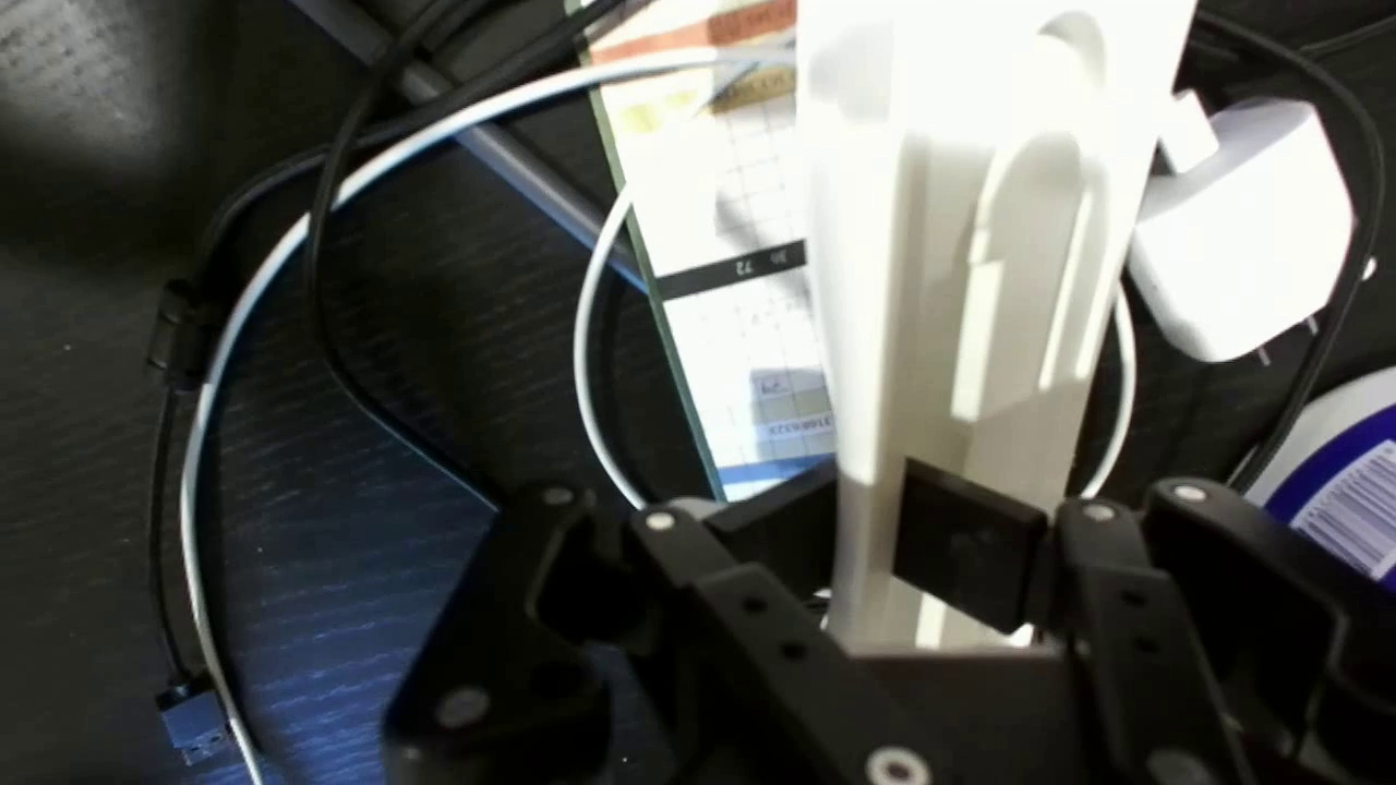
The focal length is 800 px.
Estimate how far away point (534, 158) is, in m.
0.18
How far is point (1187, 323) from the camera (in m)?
0.19
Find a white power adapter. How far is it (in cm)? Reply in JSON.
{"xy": [1244, 229], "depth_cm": 17.4}
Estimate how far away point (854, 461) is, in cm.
14.5
